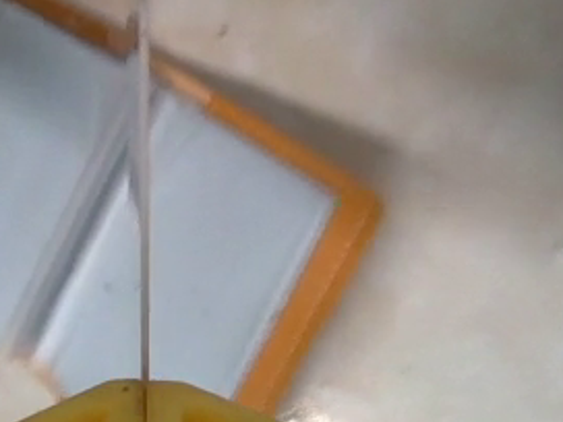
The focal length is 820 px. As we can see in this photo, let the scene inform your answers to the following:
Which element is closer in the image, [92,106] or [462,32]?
[462,32]

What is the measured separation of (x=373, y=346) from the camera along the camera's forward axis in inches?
8.87

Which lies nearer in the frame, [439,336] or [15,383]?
[439,336]

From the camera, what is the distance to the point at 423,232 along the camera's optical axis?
8.64 inches

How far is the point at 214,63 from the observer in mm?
231

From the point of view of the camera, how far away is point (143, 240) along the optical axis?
22.5 cm

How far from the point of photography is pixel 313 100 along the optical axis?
22.4 cm

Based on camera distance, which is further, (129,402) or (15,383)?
(15,383)

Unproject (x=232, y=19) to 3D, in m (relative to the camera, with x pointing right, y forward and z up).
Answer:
(-0.014, 0.229, 0.054)

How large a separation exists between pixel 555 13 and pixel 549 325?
76mm

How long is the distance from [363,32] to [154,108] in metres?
0.061

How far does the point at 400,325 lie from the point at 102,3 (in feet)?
0.413

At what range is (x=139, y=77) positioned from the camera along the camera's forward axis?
0.229 m

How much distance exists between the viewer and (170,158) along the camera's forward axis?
22.6 centimetres

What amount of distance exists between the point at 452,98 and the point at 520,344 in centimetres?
6.3

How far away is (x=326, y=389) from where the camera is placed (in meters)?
0.230

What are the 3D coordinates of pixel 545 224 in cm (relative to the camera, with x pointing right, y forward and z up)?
(6.3, 21.1, -0.2)
